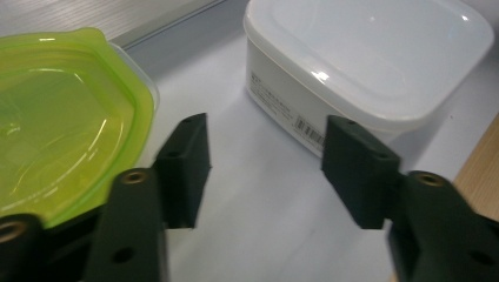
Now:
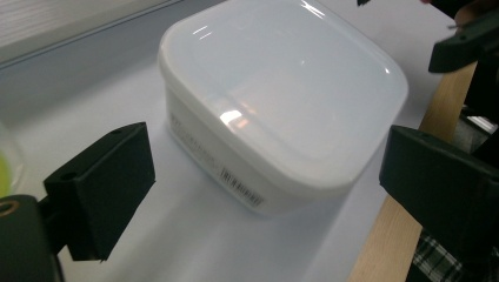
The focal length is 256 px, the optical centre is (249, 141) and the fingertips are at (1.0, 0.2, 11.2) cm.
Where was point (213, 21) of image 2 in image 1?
out of view
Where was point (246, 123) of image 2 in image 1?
[330, 74]
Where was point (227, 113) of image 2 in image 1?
[313, 66]
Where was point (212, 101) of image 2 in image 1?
[298, 57]
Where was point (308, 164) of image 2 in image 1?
[386, 101]
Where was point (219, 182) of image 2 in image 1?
[291, 133]
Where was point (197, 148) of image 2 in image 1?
[274, 102]
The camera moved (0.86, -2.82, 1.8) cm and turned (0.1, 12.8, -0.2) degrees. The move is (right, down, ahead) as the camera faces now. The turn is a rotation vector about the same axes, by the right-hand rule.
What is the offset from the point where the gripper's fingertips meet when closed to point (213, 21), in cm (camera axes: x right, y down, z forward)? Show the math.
Match in image 1: out of view, so can't triangulate
Estimated depth ≈ 13.3 cm
Right of the camera = (x - centre x) · depth / focal length = (213 - 249) · 13.3 / 256 = -1.9 cm
Down from the camera = (y - centre y) · depth / focal length = (21 - 141) · 13.3 / 256 = -6.2 cm
Offset = (right, down, depth) - fingertips = (-1.9, -6.2, 13.3) - (1.0, 0.2, 11.2) = (-2.9, -6.4, 2.1) cm
Between the fingers? no
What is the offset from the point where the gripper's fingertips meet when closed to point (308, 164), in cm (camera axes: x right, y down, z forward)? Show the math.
Match in image 1: (386, 101)
Lens distortion: small
Corrected for the turn = (386, 101) rotated by (-0.1, -12.8, 0.2) degrees = (319, 105)
Disparity in y = 105 - 164 = -59 px
Pixels from centre = 105 - 141 = -36 px
Depth = (focal length · move down - pixels from centre · move ahead) / disparity = (256 · (-2.82) - (-36) · 1.8) / (-59) = (-721.92 - (-64.8)) / (-59) = -657.12 / (-59) = 11.1 cm
Right of the camera = (x - centre x) · depth / focal length = (308 - 249) · 11.1 / 256 = 2.6 cm
Down from the camera = (y - centre y) · depth / focal length = (164 - 141) · 11.1 / 256 = 1.0 cm
Offset = (right, down, depth) - fingertips = (2.6, 1.0, 11.1) - (1.0, 0.2, 11.2) = (1.6, 0.8, -0.1) cm
Between the fingers? yes
